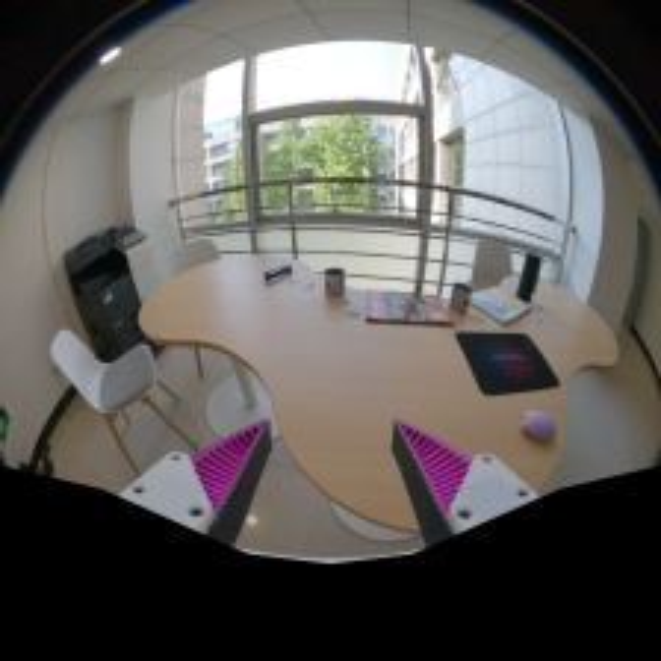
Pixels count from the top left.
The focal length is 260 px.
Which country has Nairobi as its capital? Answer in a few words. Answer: Kenya
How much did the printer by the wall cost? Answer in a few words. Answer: Can't tell from the photo.
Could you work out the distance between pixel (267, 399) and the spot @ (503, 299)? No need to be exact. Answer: Approximately 1.3 m
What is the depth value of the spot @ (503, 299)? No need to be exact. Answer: Approximately 0.9 m
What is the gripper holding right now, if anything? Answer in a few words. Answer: Nothing, it is empty.
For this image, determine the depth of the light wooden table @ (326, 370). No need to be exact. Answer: Approximately 0.6 m
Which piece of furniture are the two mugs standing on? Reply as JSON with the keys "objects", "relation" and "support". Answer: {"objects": "two mugs", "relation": "on", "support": "table"}
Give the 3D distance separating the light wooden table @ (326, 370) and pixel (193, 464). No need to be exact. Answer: Approximately 0.5 m
